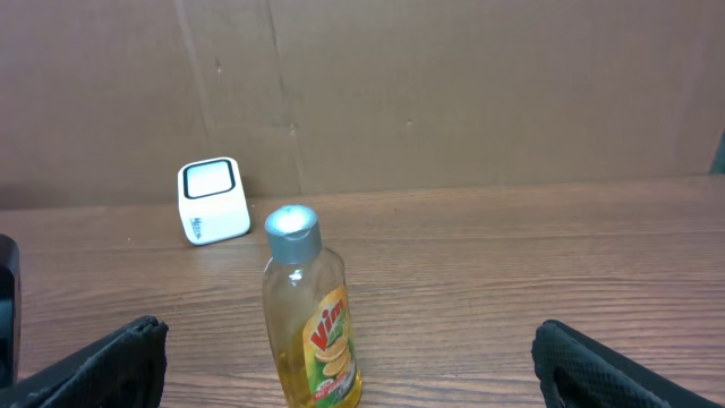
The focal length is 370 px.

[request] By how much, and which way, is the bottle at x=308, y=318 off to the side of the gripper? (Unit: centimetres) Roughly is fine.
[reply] left by 3 cm
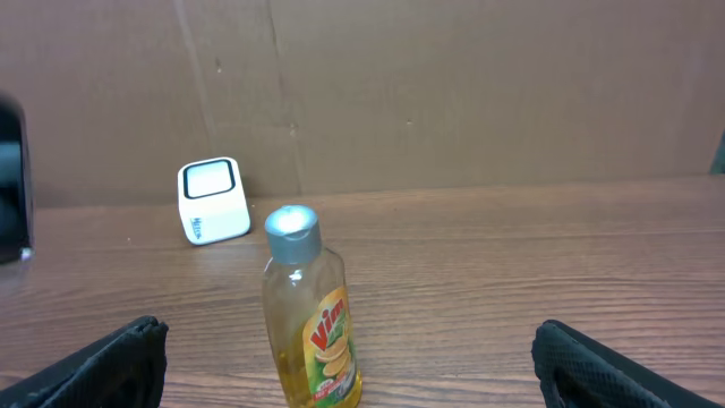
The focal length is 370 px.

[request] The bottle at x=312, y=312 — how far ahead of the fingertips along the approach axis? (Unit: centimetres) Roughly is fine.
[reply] approximately 10 cm
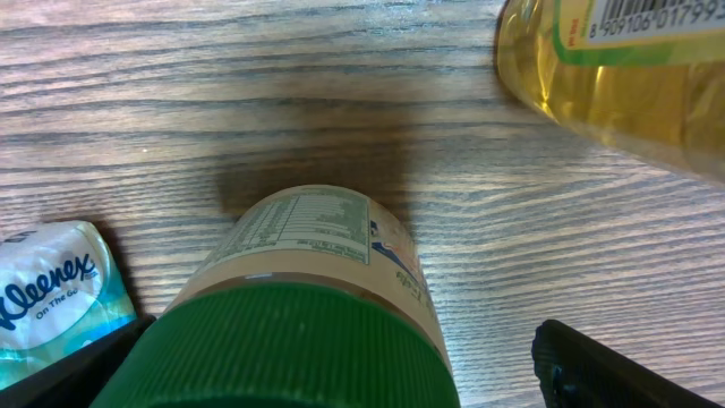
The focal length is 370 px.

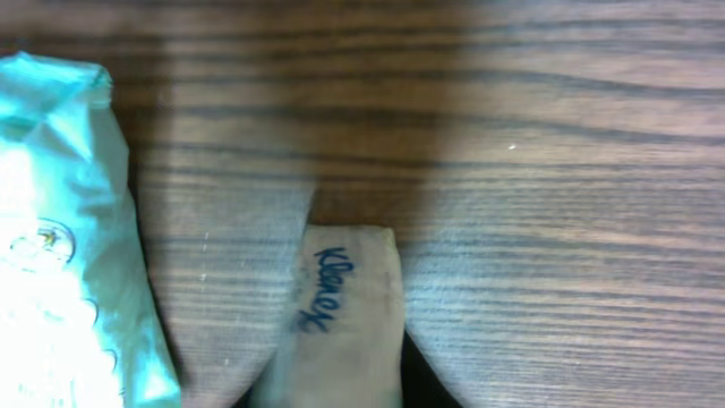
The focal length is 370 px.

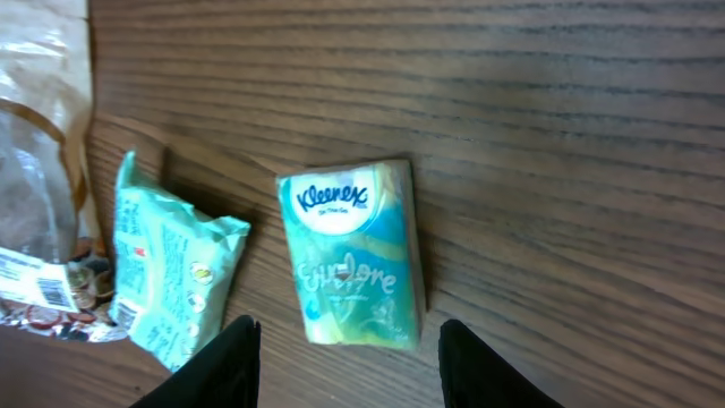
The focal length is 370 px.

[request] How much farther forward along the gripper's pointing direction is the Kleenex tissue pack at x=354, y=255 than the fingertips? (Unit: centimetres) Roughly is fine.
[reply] approximately 4 cm
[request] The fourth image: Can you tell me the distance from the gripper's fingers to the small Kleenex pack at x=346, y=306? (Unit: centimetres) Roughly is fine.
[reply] approximately 3 cm
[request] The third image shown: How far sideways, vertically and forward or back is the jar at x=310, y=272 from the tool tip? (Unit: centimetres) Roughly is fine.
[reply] left by 1 cm, up by 3 cm and back by 2 cm
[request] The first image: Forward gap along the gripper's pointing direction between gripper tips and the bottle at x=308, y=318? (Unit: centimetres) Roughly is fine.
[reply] approximately 10 cm
